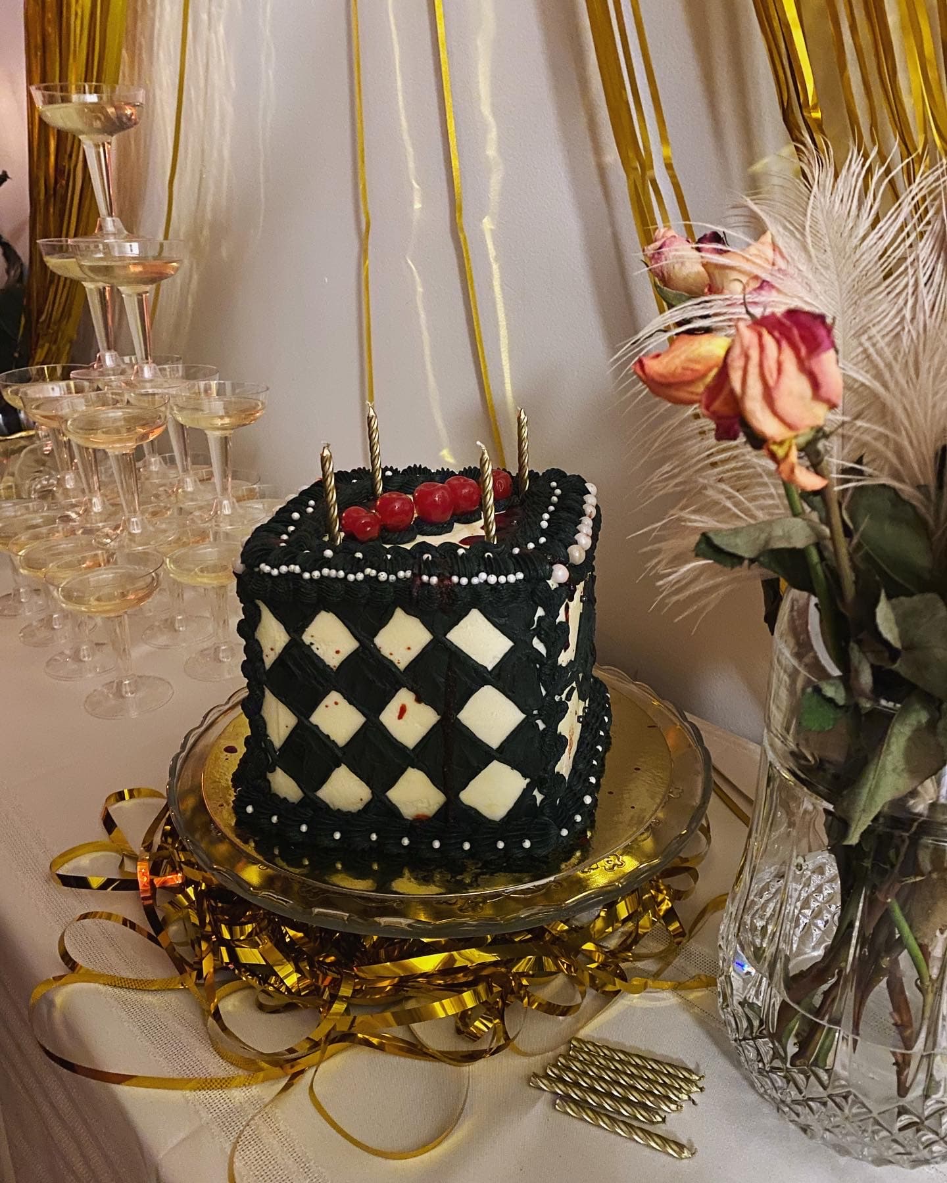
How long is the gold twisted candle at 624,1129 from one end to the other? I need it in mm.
69 mm
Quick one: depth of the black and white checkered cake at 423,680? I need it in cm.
71.9 cm
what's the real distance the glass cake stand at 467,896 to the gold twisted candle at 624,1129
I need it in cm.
13.7 cm
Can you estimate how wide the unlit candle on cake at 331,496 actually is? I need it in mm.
7 mm
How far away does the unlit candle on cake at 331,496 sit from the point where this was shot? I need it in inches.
29.5 in
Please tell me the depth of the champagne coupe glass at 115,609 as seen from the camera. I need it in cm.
97.1 cm
